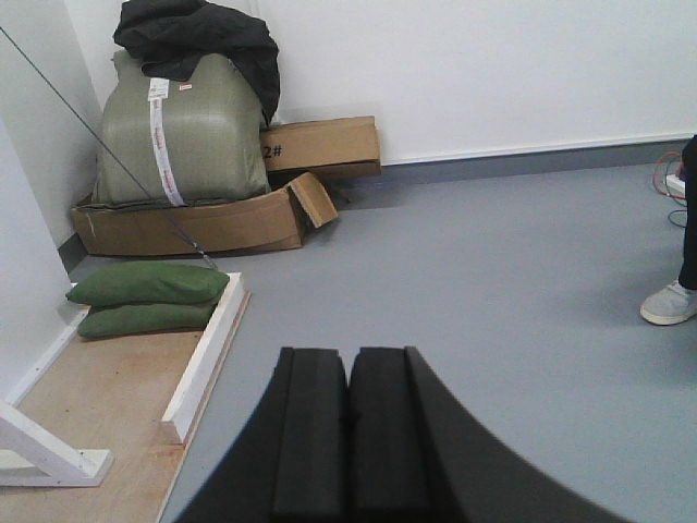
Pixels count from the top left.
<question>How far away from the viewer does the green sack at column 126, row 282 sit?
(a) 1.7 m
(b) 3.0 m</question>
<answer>a</answer>
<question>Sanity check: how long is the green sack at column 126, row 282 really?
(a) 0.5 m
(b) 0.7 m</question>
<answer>a</answer>
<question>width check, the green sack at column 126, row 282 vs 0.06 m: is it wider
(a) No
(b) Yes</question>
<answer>b</answer>
